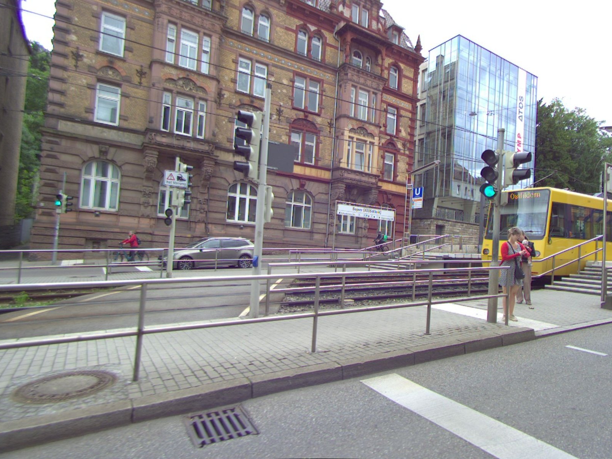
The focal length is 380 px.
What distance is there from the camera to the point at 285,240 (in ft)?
85.0

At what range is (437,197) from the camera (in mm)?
37935

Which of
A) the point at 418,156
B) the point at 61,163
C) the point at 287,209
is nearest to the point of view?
the point at 61,163

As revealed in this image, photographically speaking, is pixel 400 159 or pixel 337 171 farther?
pixel 400 159

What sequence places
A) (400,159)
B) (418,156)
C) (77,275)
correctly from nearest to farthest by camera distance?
(77,275) < (400,159) < (418,156)

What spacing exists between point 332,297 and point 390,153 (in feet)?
80.4

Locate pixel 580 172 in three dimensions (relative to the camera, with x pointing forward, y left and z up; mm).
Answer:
(40892, -30769, 6161)

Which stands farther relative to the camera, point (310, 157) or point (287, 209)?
point (310, 157)

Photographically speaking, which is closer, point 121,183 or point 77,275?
point 77,275

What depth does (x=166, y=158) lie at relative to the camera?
22.3 m

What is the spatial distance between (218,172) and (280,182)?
4.26 metres

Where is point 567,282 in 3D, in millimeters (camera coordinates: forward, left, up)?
(11296, -8103, -1567)

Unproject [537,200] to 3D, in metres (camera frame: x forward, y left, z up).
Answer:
(13.25, -8.35, 1.02)

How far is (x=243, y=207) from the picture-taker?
25.0m

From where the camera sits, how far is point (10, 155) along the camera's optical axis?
28520 mm

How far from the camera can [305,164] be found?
88.0ft

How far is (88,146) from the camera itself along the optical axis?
803 inches

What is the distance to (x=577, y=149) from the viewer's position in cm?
4292

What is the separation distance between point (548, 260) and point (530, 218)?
104 inches

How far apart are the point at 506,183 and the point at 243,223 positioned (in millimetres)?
19927

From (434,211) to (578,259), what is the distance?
2439cm

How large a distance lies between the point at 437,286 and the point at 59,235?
18.4m

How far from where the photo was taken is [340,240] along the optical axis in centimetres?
2821
